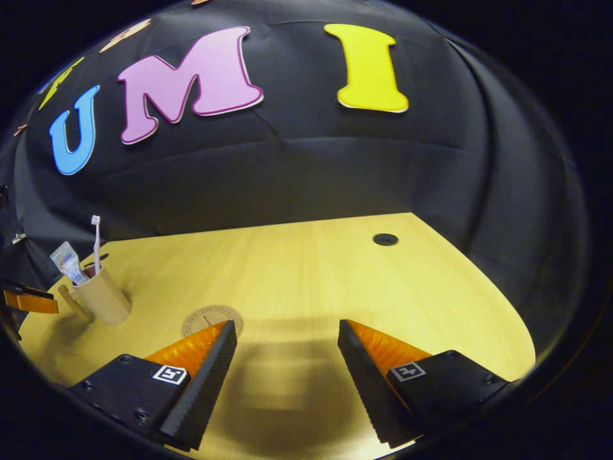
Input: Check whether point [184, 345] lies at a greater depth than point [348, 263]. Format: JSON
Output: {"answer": false}
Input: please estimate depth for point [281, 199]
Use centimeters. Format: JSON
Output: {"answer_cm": 45.6}
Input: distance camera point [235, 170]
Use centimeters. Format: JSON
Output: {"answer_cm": 40.5}
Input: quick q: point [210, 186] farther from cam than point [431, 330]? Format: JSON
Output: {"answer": true}
